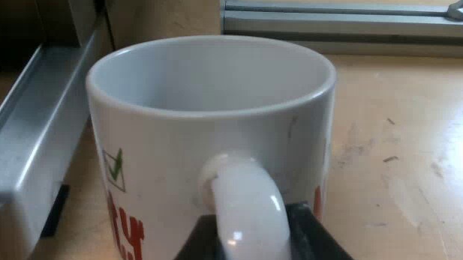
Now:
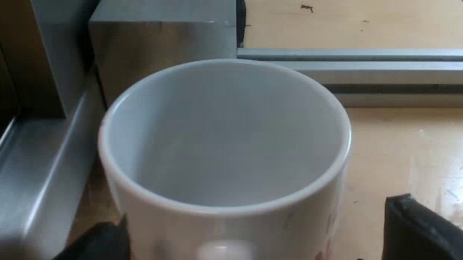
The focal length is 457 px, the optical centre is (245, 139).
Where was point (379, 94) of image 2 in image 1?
[346, 42]
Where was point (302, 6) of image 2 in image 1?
out of view
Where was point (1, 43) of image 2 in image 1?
out of view
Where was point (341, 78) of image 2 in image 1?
[313, 27]
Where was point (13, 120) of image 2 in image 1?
[40, 46]
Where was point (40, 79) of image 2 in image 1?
[61, 15]
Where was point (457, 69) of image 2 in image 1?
[412, 22]
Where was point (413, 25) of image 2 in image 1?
out of view
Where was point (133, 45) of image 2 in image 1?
out of view
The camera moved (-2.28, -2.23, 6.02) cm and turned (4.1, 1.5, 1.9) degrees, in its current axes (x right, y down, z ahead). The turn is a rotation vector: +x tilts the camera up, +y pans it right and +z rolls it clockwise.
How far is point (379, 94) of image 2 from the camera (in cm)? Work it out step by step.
Match in image 1: (346, 42)
Lens distortion: small
With the camera's turn undone = (346, 42) rotated by (-4.1, -1.5, -1.9) degrees = (330, 73)
Parallax in x = 330 - 379 = -49 px
Pixels from centre = 330 - 245 = 85 px
Depth = (focal length * move right - pixels from centre * move ahead) / parallax = (457 * (-2.28) - 85 * 6.02) / (-49) = (-1041.96 - 511.7) / (-49) = -1553.66 / (-49) = 31.7 cm
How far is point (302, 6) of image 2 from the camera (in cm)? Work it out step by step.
Match in image 1: out of view, so can't triangulate
Estimated depth ≈ 44.7 cm
